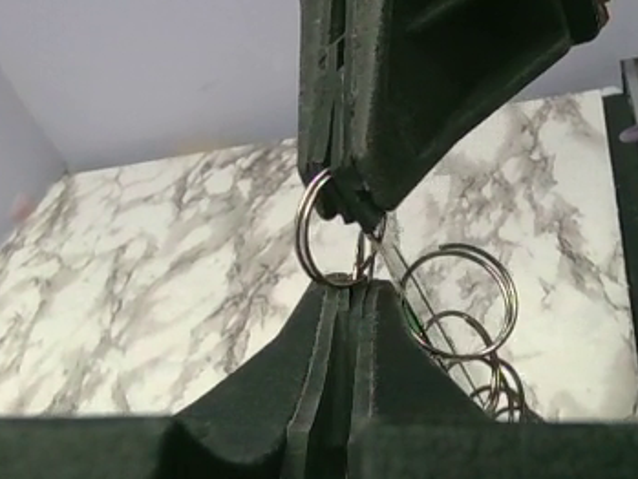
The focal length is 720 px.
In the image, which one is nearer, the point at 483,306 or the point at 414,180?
the point at 414,180

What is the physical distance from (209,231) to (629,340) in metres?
0.45

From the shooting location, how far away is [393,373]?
0.09 metres

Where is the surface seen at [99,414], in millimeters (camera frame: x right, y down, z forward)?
(-179, 143, 615)

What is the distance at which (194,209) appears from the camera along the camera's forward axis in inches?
32.19

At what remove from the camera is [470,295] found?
571 millimetres

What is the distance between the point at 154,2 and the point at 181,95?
0.12 meters

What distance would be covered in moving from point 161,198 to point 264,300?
269 mm

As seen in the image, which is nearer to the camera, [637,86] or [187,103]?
[637,86]

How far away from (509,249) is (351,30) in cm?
48.8

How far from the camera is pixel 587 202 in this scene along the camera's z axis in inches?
23.93

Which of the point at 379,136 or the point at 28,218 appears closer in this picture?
the point at 379,136

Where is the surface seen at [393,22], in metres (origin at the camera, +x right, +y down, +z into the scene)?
(0.015, -0.042, 0.136)

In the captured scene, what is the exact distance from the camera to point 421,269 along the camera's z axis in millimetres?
614

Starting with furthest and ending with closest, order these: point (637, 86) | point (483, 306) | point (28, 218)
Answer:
1. point (28, 218)
2. point (637, 86)
3. point (483, 306)

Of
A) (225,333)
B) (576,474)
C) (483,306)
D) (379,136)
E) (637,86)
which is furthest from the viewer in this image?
(637,86)

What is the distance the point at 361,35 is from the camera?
0.13 meters

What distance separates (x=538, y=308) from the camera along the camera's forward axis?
53.7 cm

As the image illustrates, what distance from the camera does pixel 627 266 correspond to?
0.54m

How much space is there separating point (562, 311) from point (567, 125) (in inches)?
10.14

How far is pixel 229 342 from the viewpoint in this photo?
0.63 meters

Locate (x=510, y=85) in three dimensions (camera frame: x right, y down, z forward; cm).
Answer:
(4.3, -3.5, 15.6)
